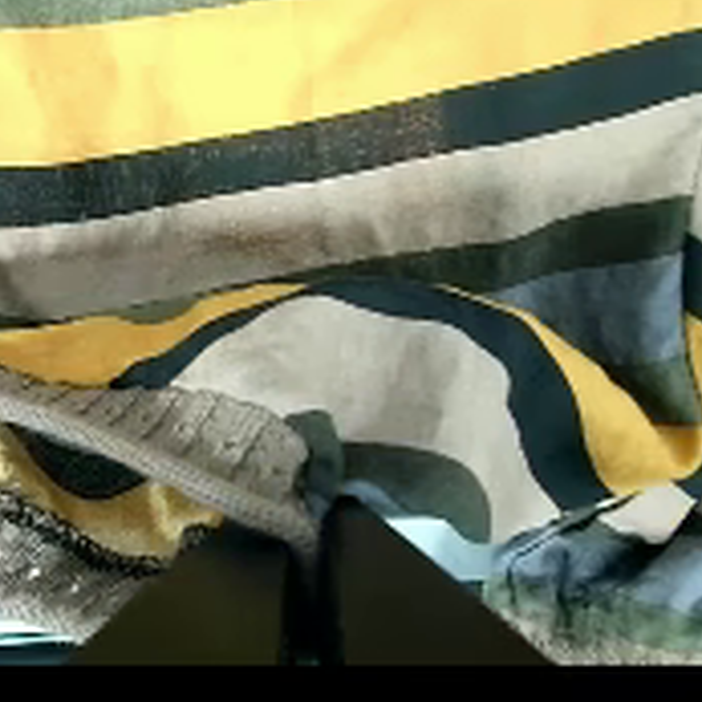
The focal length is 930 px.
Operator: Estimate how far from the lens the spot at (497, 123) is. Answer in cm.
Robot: Approximately 21.5 cm
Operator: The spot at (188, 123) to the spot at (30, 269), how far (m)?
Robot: Approximately 0.056 m
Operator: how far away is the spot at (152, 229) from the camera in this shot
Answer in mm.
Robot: Approximately 230 mm
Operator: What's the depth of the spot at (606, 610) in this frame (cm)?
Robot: Approximately 27.6 cm
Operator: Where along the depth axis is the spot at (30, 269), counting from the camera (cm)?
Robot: Approximately 23.3 cm
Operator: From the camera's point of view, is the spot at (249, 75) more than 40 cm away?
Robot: No
